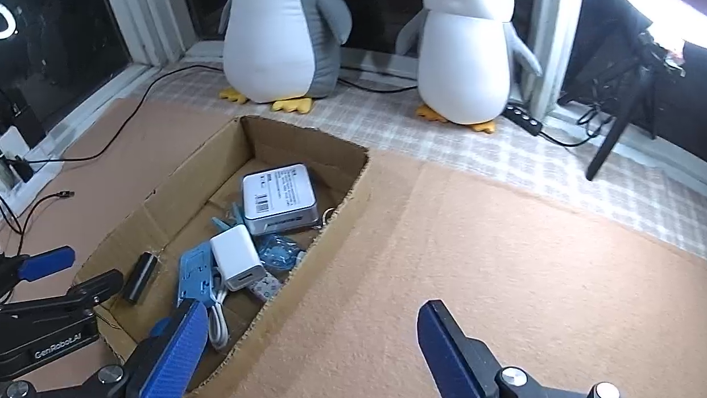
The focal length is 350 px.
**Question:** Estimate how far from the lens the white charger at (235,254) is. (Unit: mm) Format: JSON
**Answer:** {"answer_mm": 287}

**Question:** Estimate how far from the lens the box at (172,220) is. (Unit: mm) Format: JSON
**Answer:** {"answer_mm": 344}

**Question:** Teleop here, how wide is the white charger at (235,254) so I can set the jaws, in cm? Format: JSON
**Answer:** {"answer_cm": 3.5}

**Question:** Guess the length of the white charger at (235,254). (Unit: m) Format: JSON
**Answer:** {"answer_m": 0.051}

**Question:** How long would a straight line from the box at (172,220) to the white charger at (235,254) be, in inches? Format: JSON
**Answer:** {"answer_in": 4.0}

